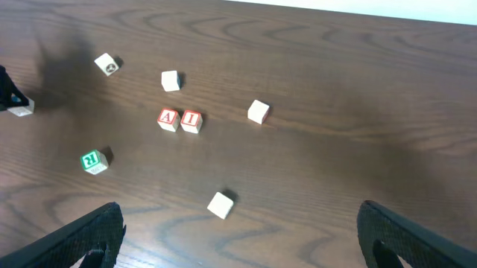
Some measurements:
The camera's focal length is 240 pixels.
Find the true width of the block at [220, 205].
Approximately 31 millimetres
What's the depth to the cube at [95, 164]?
Approximately 419 millimetres
